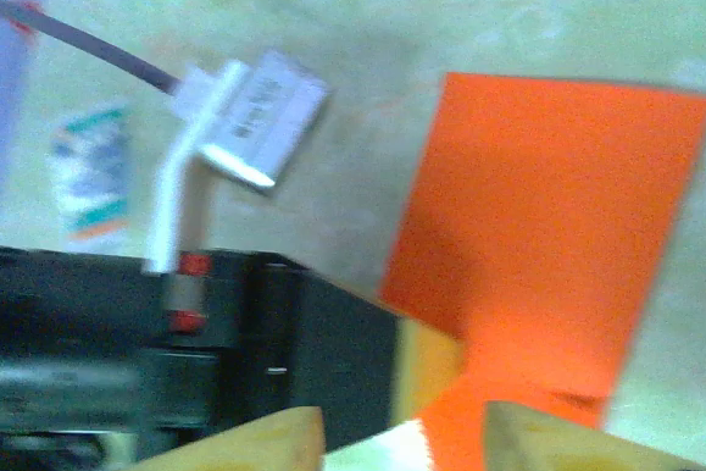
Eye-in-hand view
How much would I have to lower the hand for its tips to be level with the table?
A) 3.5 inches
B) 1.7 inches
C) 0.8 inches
A
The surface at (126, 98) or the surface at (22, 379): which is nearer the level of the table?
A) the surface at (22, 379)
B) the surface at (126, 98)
B
